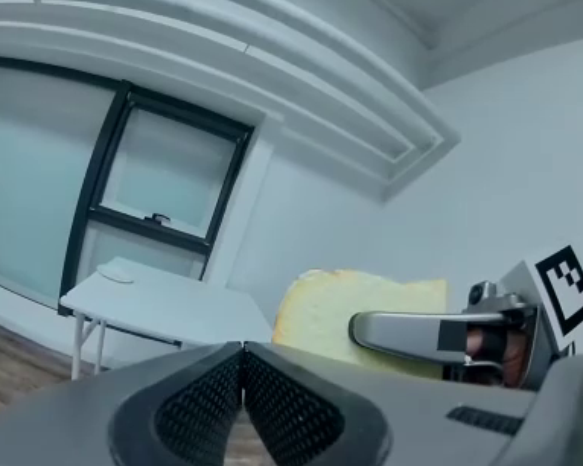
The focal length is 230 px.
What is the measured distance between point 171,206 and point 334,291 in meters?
1.445

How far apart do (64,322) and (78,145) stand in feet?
3.991

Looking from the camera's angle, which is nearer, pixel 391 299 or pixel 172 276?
pixel 391 299

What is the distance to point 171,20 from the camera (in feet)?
2.617

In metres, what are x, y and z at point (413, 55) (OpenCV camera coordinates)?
(1.024, -1.359, 1.502)

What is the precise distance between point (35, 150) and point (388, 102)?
7.301ft

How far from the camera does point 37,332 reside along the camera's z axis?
2.598 feet

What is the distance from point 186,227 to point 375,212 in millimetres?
1307

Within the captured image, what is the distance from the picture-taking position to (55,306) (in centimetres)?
105.1

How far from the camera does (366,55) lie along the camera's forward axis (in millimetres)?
856

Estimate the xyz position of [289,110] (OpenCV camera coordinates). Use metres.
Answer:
(0.013, -0.729, 1.283)

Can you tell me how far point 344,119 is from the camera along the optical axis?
1.400 m

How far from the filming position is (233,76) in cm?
110.3

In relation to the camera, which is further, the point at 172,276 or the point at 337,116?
the point at 337,116

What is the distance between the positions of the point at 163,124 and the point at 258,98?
644 mm

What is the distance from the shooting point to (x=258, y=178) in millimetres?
1221

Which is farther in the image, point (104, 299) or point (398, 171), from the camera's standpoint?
point (398, 171)

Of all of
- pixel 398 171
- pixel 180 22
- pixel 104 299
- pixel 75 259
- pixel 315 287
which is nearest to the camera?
pixel 315 287

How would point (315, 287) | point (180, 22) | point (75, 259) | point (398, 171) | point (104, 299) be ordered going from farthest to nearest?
point (398, 171)
point (75, 259)
point (180, 22)
point (104, 299)
point (315, 287)

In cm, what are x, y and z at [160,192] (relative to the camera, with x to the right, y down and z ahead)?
(-83.5, -26.4, 130.5)

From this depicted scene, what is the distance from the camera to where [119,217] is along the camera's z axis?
1.168 m

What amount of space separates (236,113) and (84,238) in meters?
1.303

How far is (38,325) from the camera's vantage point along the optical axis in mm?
842
